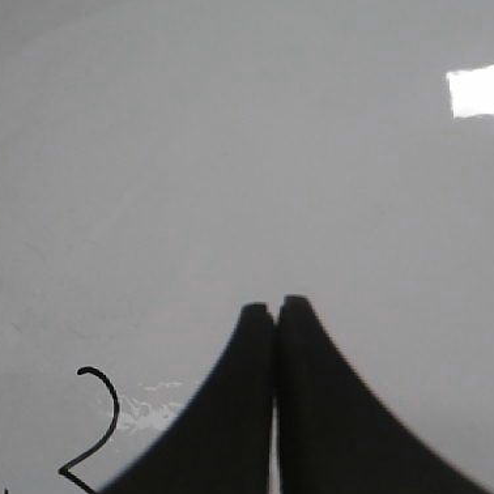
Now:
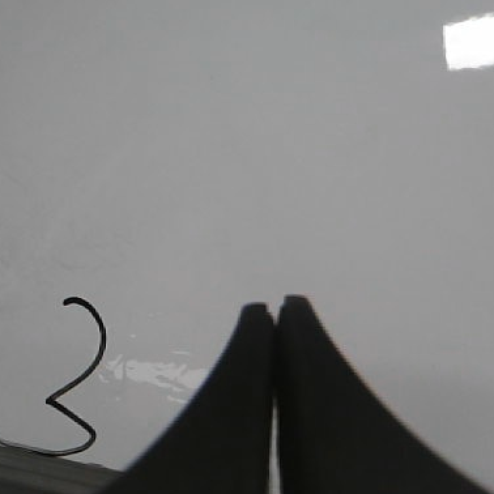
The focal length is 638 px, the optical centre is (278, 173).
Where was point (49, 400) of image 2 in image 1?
[61, 471]
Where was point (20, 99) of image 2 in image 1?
[39, 168]
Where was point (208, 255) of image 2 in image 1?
[220, 328]
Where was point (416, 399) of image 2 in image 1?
hidden
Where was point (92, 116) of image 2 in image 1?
[108, 187]
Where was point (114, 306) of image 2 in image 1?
[127, 377]
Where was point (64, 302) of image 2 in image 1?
[78, 372]
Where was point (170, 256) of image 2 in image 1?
[183, 328]
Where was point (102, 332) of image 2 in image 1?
[116, 403]
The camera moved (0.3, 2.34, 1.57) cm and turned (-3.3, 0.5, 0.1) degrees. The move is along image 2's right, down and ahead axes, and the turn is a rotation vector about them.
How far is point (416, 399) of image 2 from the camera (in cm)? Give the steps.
Match in image 1: hidden, so can't triangulate
Estimated depth ≈ 31.9 cm
